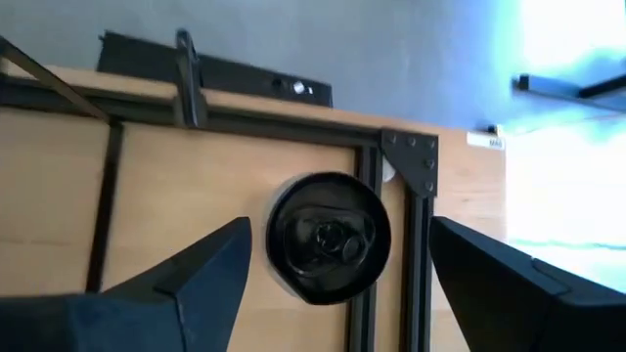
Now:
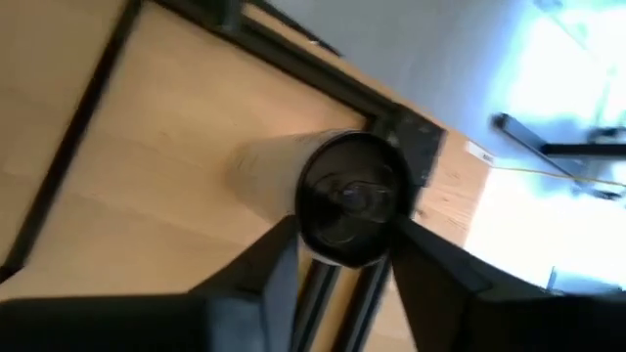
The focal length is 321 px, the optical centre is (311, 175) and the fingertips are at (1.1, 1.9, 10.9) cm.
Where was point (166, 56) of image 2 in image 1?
[157, 163]
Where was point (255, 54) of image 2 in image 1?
[236, 132]
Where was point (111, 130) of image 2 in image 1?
[125, 242]
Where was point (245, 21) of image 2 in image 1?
[213, 109]
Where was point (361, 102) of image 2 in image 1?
[343, 139]
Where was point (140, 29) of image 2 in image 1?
[128, 148]
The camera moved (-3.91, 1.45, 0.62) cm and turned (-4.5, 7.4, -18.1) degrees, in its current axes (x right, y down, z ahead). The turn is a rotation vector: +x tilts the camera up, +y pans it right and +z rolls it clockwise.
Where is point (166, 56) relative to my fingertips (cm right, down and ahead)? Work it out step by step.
Same point in image 1: (157, 163)
Lens distortion: small
With the camera's turn undone = (157, 163) rotated by (4.5, -7.4, 18.1) degrees = (117, 78)
Parallax in x = 117 − 166 = -49 px
Pixels from centre = 117 − 311 = -194 px
Depth = (focal length × move right − pixels from centre × move ahead) ÷ parallax = (321 × (-3.91) − (-194) × 0.62) ÷ (-49) = (-1255.11 − (-120.28)) ÷ (-49) = -1134.83 ÷ (-49) = 23.2 cm
Right of the camera = (x − centre x) × depth ÷ focal length = (166 − 311) × 23.2 ÷ 321 = -10.5 cm
Down from the camera = (y − centre y) × depth ÷ focal length = (56 − 175) × 23.2 ÷ 321 = -8.6 cm
From the fingertips = (right, down, depth) − fingertips = (-10.5, -8.6, 23.2) − (1.1, 1.9, 10.9) = (-11.6, -10.5, 12.3) cm
Is that point where the fingertips would close? no
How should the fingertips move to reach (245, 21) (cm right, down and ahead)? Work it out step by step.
Same point in image 1: (213, 109)
Lens distortion: small
With the camera's turn undone = (213, 109) rotated by (4.5, -7.4, 18.1) degrees = (195, 43)
Parallax in x = 195 − 245 = -50 px
Pixels from centre = 195 − 311 = -116 px
Depth = (focal length × move right − pixels from centre × move ahead) ÷ parallax = (321 × (-3.91) − (-116) × 0.62) ÷ (-50) = (-1255.11 − (-71.92)) ÷ (-50) = -1183.19 ÷ (-50) = 23.7 cm
Right of the camera ≈ -4.9 cm
Down from the camera ≈ -11.6 cm
From the fingertips = (right, down, depth) − fingertips = (-4.9, -11.6, 23.7) − (1.1, 1.9, 10.9) = (-6.0, -13.5, 12.8) cm
Is that point where the fingertips would close? no
